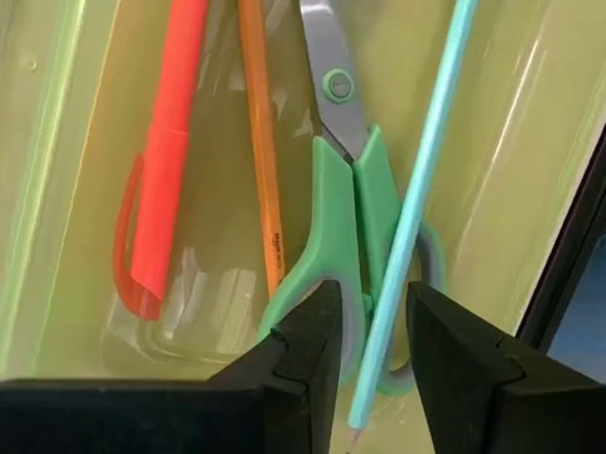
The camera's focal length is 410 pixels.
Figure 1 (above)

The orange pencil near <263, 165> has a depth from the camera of 14 cm.
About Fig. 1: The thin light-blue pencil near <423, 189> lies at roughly 14 cm from the camera.
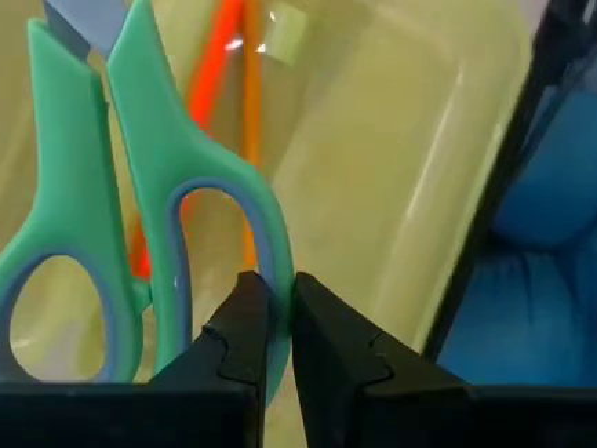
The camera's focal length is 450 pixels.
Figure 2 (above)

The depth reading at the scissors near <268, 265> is 10 cm.
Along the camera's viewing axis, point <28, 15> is 17 cm out.
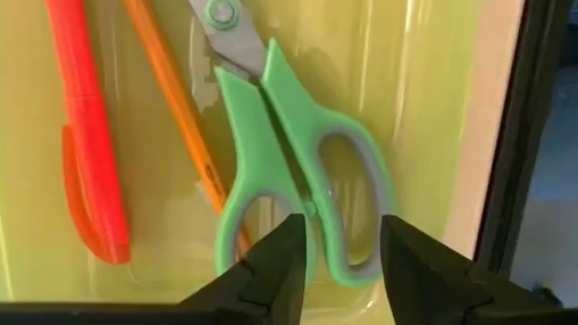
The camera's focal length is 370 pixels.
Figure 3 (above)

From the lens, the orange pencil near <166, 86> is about 14 cm away.
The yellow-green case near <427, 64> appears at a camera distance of 15 cm.
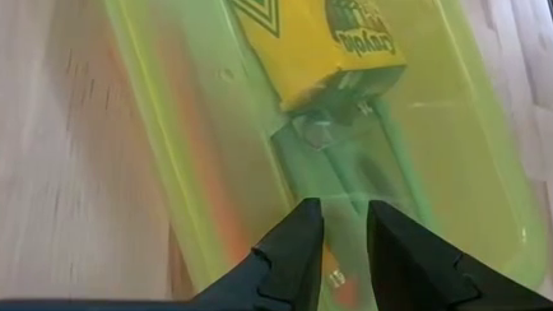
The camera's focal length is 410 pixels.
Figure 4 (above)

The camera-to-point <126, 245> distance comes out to 14 cm.
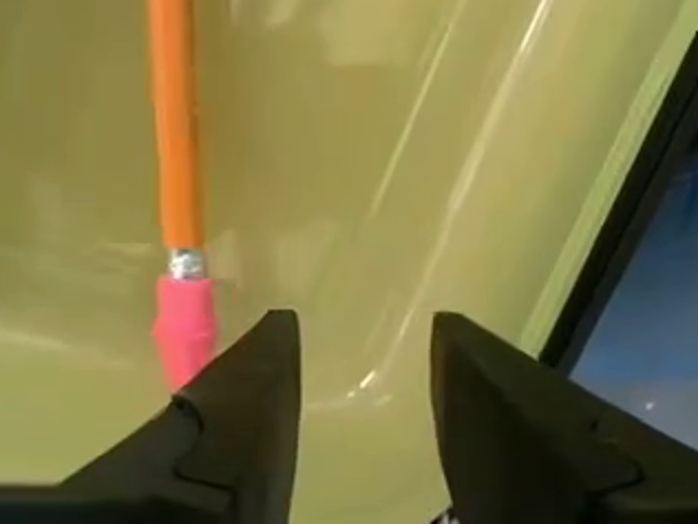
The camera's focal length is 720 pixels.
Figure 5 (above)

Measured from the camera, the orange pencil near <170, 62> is 13 cm away.
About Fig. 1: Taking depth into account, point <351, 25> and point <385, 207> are 7 cm apart.
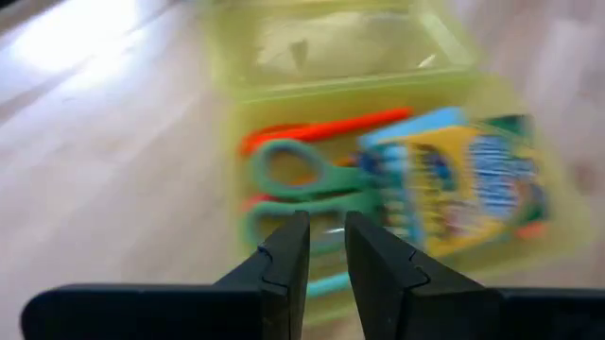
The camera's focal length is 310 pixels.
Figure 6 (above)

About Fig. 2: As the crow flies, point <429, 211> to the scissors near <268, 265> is 19 cm.
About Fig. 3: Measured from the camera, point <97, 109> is 13 cm away.
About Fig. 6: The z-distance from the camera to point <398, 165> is 20 cm.
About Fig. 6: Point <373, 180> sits 21 cm from the camera.
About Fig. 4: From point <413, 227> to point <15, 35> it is 13 cm.
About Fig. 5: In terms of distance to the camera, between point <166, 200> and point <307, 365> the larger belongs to point <307, 365>.
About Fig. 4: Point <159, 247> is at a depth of 15 cm.
